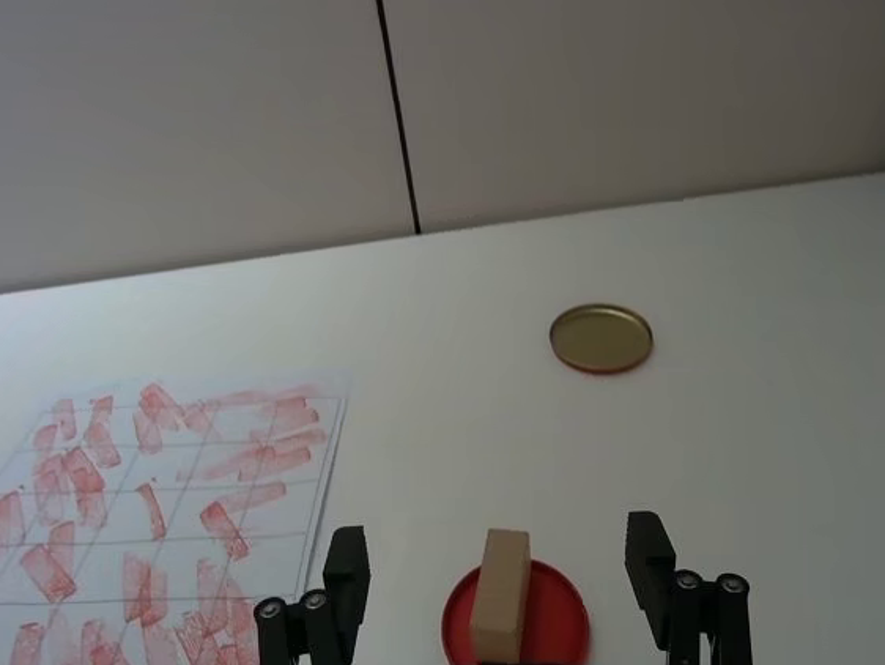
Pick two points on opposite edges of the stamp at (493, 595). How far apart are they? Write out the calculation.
Physical span ≈ 2.0 cm
Edges: (476, 593), (526, 599)
Apparent span = √((526 − 476)² + (599 − 593)²) = 50 px
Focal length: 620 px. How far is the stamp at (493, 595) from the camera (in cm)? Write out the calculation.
Distance from the camera = focal length × physical span ÷ apparent span = 620 × 2.0 ÷ 50 = 24.8 cm
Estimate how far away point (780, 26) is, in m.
0.444
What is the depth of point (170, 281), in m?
0.499
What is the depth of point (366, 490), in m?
0.336
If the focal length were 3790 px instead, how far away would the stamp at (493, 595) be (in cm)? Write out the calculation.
Distance from the camera = focal length × physical span ÷ apparent span = 3790 × 2.0 ÷ 50 = 151.6 cm
